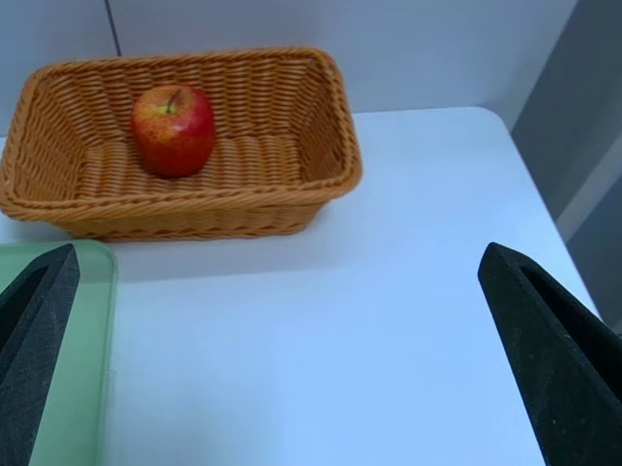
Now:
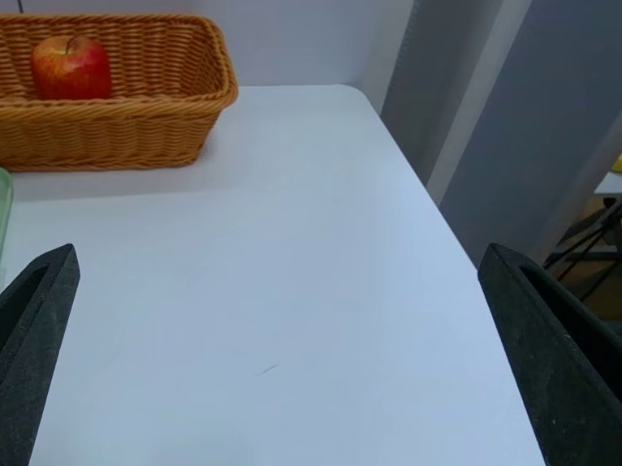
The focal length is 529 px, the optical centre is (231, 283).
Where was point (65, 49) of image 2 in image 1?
[167, 105]
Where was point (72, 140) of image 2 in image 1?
[178, 220]
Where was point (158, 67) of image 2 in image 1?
[266, 107]
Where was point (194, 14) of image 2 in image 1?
[308, 40]
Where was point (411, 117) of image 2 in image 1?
[553, 126]
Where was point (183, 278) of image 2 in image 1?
[295, 387]
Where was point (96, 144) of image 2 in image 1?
[202, 222]
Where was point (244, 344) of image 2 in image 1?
out of view
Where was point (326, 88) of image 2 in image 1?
[456, 111]
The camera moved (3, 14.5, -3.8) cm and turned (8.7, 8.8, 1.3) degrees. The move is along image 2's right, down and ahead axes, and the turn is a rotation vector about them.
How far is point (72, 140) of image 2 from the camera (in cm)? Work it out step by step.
Same point in image 1: (178, 220)
Lens distortion: small
With the camera's turn undone = (178, 220) rotated by (-8.7, -8.8, -1.3) degrees = (94, 302)
Shift in y = 302 - 140 = 162 px
Pixels from centre = 302 - 283 = 19 px
Depth = (focal length * move down - pixels from centre * move ahead) / shift = (529 * 14.5 - 19 * (-3.8)) / 162 = (7670.5 - (-72.2)) / 162 = 7742.7 / 162 = 47.8 cm
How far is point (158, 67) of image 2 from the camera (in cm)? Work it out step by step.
Same point in image 1: (266, 107)
Lens distortion: small
With the camera's turn undone = (266, 107) rotated by (-8.7, -8.8, -1.3) degrees = (182, 193)
Shift in y = 193 - 67 = 126 px
Pixels from centre = 193 - 283 = -90 px
Depth = (focal length * move down - pixels from centre * move ahead) / shift = (529 * 14.5 - (-90) * (-3.8)) / 126 = (7670.5 - 342) / 126 = 7328.5 / 126 = 58.2 cm
